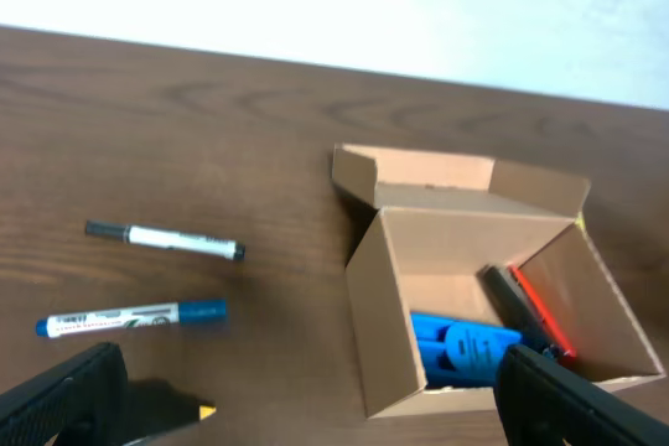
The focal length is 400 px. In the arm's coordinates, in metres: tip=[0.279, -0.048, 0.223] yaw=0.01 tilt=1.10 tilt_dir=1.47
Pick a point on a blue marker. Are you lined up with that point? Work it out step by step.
Blue marker: pixel (58, 326)
Where the gripper would land if it went straight down: below the image
Offset right in the image ~ -0.140 m
Offset up in the image ~ 0.084 m
Image right, in the arm's axes = (cos(yaw), sin(yaw)) = (cos(0.01), sin(0.01)) = (1.000, 0.010)
Image up, in the arm's axes = (-sin(yaw), cos(yaw)) = (-0.010, 1.000)
Move = offset right * image right + offset up * image up = -0.140 * (1.000, 0.010) + 0.084 * (-0.010, 1.000) = (-0.141, 0.083) m
Goal = tip + move = (0.279, -0.048) + (-0.141, 0.083) = (0.138, 0.035) m
Distance to move = sqrt((-0.141)**2 + 0.083**2) = 0.164 m
Lined up (within 0.02 m)? 0.164 >= 0.02, so no
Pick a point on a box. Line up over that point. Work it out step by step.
Box: pixel (476, 211)
Where the gripper would land if it went straight down: below the image
Offset right in the image ~ 0.174 m
Offset up in the image ~ 0.180 m
Image right, in the arm's axes = (cos(yaw), sin(yaw)) = (cos(0.01), sin(0.01)) = (1.000, 0.010)
Image up, in the arm's axes = (-sin(yaw), cos(yaw)) = (-0.010, 1.000)
Move = offset right * image right + offset up * image up = 0.174 * (1.000, 0.010) + 0.180 * (-0.010, 1.000) = (0.172, 0.182) m
Goal = tip + move = (0.279, -0.048) + (0.172, 0.182) = (0.451, 0.134) m
Distance to move = sqrt(0.172**2 + 0.182**2) = 0.250 m
Lined up before moving (within 0.02 m)? 0.250 >= 0.02, so no
